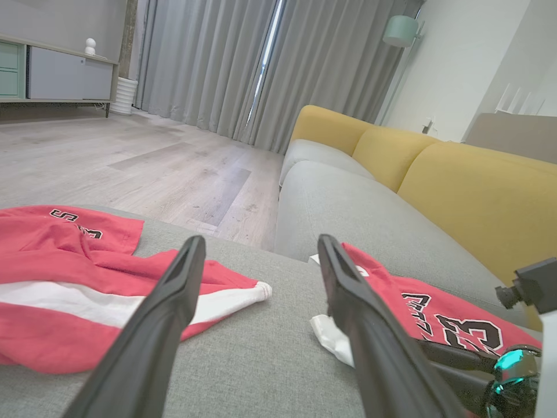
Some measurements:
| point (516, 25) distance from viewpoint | 157.8 cm |
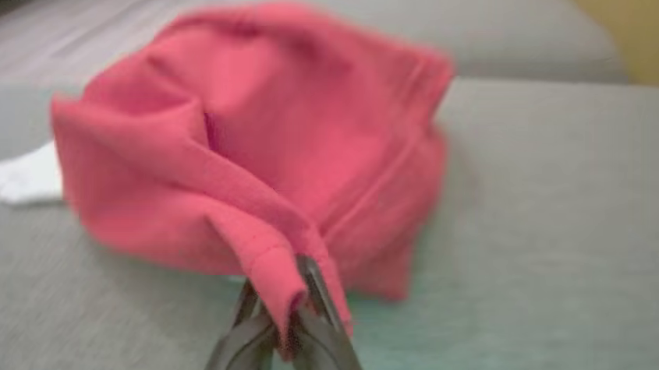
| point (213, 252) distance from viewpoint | 10.7 cm |
